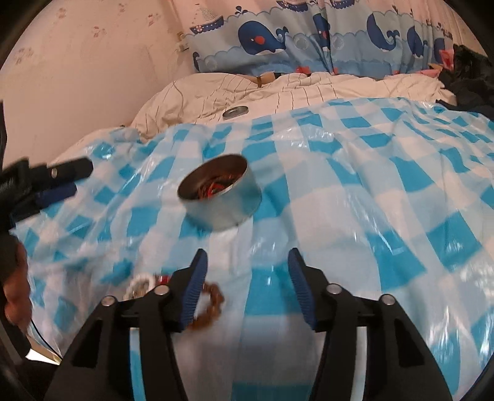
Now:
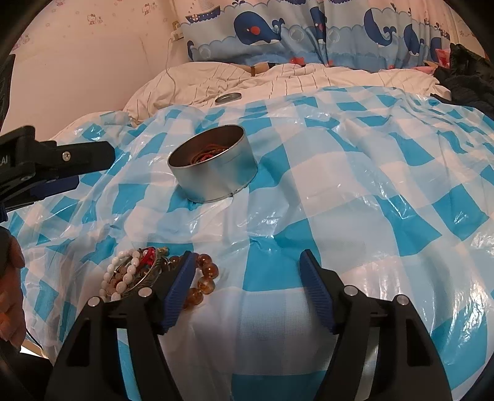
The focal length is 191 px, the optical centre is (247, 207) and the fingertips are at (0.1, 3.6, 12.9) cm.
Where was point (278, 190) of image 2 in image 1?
[279, 222]
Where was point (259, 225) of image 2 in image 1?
[261, 257]
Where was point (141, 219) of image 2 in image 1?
[154, 244]
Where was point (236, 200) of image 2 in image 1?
[241, 230]
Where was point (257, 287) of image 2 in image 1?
[258, 311]
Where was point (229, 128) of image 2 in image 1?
[234, 158]
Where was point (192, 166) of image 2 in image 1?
[200, 200]
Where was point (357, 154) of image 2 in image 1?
[354, 188]
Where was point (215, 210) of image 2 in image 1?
[222, 240]
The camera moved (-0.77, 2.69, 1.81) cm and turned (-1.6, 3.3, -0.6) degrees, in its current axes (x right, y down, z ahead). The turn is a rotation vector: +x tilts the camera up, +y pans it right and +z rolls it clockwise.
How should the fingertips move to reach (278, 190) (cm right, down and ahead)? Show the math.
In image 1: (279, 222)
Lens distortion: small
With the camera's turn undone = (279, 222) rotated by (1.6, -3.3, 0.6) degrees = (268, 217)
Shift in y = 217 − 190 = 27 px
Pixels from centre = 217 − 207 = 10 px
Depth = (focal length × move down − pixels from centre × move ahead) / shift = (191 × 2.69 − 10 × 1.81) / 27 = (513.79 − 18.1) / 27 = 495.69 / 27 = 18.4 cm
Right of the camera = (x − centre x) × depth / focal length = (278 − 247) × 18.4 / 191 = 3.0 cm
Down from the camera = (y − centre y) × depth / focal length = (190 − 207) × 18.4 / 191 = -1.6 cm
Offset = (right, down, depth) − fingertips = (3.0, -1.6, 18.4) − (0.1, 3.6, 12.9) = (2.9, -5.2, 5.5) cm
Is that point where the fingertips would close? no
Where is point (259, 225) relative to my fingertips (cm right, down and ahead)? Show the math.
In image 1: (261, 257)
Lens distortion: small
With the camera's turn undone = (261, 257) rotated by (1.6, -3.3, 0.6) degrees = (249, 251)
Shift in y = 251 − 225 = 26 px
Pixels from centre = 251 − 207 = 44 px
Depth = (focal length × move down − pixels from centre × move ahead) / shift = (191 × 2.69 − 44 × 1.81) / 26 = (513.79 − 79.64) / 26 = 434.15 / 26 = 16.7 cm
Right of the camera = (x − centre x) × depth / focal length = (259 − 247) × 16.7 / 191 = 1.0 cm
Down from the camera = (y − centre y) × depth / focal length = (225 − 207) × 16.7 / 191 = 1.6 cm
Offset = (right, down, depth) − fingertips = (1.0, 1.6, 16.7) − (0.1, 3.6, 12.9) = (0.9, -2.0, 3.8) cm
Is that point where the fingertips would close? no
